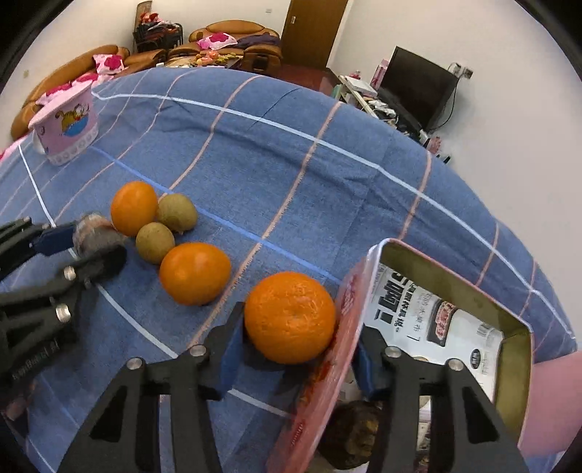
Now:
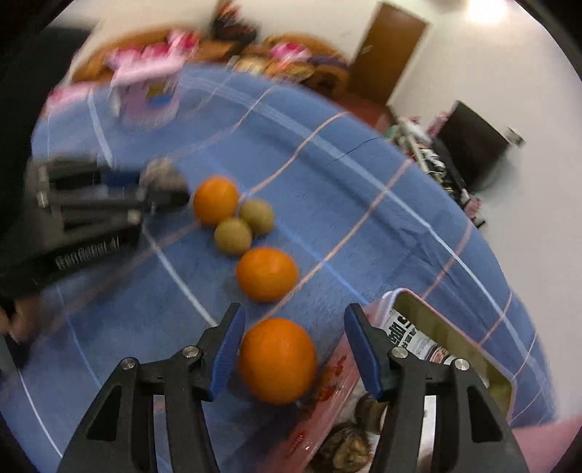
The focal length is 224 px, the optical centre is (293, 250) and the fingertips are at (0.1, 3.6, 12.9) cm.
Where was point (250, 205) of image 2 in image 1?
[165, 202]
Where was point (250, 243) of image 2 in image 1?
[172, 244]
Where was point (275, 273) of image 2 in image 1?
[200, 270]
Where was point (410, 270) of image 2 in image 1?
[369, 223]
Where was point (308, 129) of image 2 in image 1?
[220, 102]
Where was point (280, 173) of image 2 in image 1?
[199, 158]
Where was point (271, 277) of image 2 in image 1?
[197, 275]
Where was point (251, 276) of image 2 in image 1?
[174, 281]
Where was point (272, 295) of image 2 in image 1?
[207, 295]
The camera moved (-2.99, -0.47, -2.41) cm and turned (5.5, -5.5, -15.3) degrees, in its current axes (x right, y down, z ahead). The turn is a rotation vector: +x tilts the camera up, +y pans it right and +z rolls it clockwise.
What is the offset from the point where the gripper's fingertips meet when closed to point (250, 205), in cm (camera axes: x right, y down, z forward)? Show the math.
Match in image 1: (165, 202)
Lens distortion: too large to triangulate
Estimated depth ≈ 16.1 cm
Right of the camera = (x - centre x) * depth / focal length = (250 - 293) * 16.1 / 224 = -3.1 cm
Down from the camera = (y - centre y) * depth / focal length = (205 - 250) * 16.1 / 224 = -3.2 cm
Offset = (right, down, depth) - fingertips = (-3.1, -3.2, 16.1) - (0.1, 3.6, 12.9) = (-3.2, -6.8, 3.2) cm
If I closed now, would that point be between the fingertips? no
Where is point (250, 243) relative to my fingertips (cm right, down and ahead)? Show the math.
Match in image 1: (172, 244)
Lens distortion: too large to triangulate
Estimated depth ≈ 15.4 cm
Right of the camera = (x - centre x) * depth / focal length = (250 - 293) * 15.4 / 224 = -3.0 cm
Down from the camera = (y - centre y) * depth / focal length = (243 - 250) * 15.4 / 224 = -0.5 cm
Offset = (right, down, depth) - fingertips = (-3.0, -0.5, 15.4) - (0.1, 3.6, 12.9) = (-3.1, -4.1, 2.5) cm
If I closed now, would that point be between the fingertips? no
